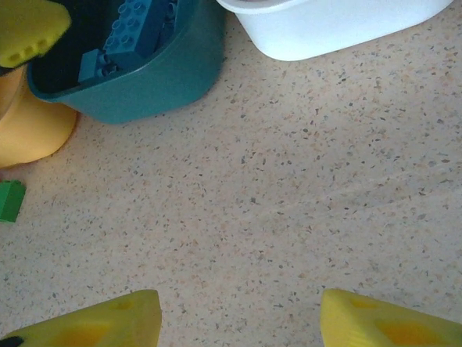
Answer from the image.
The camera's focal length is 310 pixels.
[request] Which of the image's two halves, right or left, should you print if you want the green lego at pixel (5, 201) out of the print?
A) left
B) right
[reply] B
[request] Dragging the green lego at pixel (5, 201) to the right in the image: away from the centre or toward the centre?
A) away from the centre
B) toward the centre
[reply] B
